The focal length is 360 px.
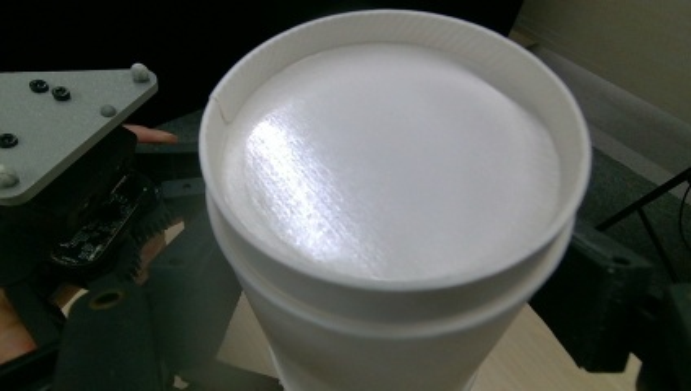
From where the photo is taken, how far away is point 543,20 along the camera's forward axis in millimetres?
1415

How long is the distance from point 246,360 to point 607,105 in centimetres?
185.6

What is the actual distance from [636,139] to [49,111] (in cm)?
187.9

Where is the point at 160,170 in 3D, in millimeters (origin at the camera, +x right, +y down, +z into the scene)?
(-87, -12, 166)

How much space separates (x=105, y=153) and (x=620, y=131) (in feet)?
6.099

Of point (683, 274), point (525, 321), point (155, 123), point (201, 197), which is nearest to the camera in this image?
point (201, 197)

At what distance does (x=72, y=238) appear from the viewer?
134mm

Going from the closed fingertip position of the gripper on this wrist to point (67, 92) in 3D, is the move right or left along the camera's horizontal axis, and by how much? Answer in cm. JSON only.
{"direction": "left", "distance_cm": 9.3}

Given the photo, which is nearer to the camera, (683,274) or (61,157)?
(61,157)

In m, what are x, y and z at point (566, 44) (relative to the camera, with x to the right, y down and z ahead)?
(0.872, -0.592, 1.385)

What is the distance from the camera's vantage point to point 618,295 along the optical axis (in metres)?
0.069

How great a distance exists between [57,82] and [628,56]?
1608 millimetres

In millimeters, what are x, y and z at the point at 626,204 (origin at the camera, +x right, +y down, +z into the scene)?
(1015, 34, 1266)

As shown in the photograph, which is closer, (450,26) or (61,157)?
(450,26)

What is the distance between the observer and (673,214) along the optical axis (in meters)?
1.218

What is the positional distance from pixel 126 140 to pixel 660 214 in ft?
5.273

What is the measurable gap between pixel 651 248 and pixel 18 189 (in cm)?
154.4

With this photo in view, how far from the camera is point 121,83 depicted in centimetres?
11.6

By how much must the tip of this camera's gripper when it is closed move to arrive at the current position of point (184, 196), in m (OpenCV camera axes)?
(-0.083, -0.006, 0.052)

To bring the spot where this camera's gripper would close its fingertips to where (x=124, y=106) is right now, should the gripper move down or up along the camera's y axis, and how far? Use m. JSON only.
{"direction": "up", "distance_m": 0.035}

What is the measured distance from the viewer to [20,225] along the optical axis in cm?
11.9

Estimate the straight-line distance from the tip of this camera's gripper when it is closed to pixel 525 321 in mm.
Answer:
372

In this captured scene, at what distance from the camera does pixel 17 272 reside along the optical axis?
0.406ft

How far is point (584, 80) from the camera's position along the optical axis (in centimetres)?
169.4

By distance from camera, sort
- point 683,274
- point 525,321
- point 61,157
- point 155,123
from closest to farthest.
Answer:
point 61,157
point 525,321
point 683,274
point 155,123

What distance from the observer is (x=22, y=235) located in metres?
0.128

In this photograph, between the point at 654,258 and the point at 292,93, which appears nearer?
the point at 292,93
